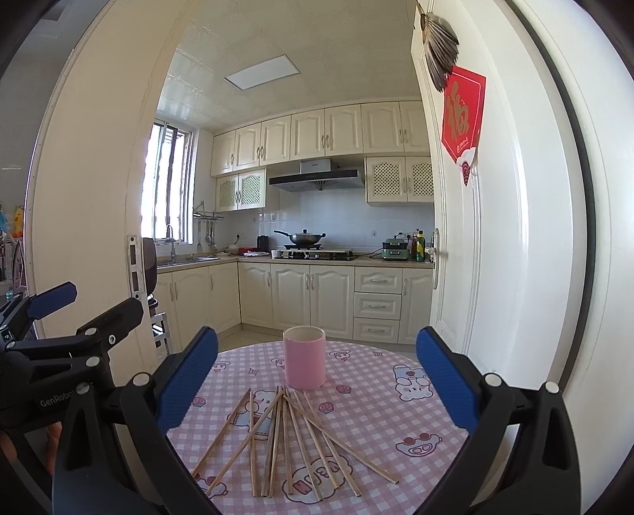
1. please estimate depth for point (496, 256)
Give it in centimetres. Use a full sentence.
Looking through the camera, point (496, 256) is about 43.9 cm away.
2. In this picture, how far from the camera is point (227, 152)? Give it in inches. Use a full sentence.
From the viewpoint of this photo, point (227, 152) is 102.4 in away.
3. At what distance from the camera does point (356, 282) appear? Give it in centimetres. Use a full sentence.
Along the camera's viewing axis, point (356, 282) is 203.8 cm out.
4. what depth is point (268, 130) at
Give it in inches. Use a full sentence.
Seen from the camera, point (268, 130) lies at a depth of 93.9 in.
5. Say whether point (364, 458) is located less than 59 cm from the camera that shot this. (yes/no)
yes
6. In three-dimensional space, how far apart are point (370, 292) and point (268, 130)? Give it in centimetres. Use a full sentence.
A string stretched from point (370, 292) to point (268, 130) would measure 198.7 cm.
